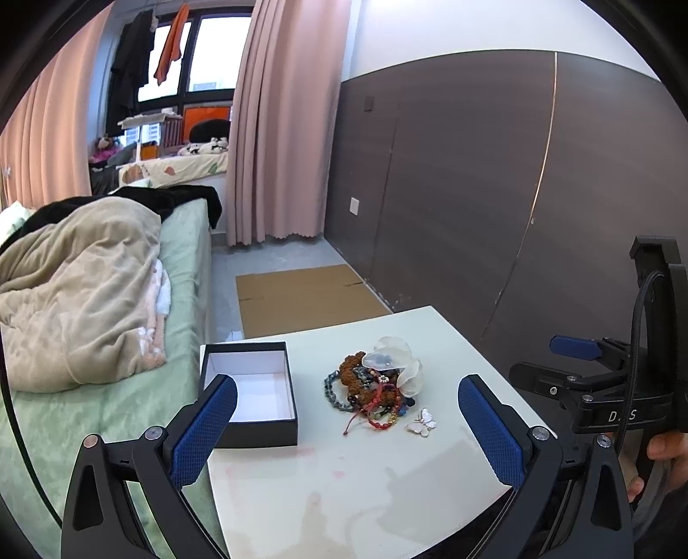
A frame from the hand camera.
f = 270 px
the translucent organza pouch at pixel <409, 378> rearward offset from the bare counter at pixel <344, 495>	3 in
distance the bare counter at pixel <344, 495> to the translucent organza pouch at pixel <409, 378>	6 in
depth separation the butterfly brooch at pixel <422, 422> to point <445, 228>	23 in
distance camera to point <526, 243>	24 in
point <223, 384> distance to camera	4 in
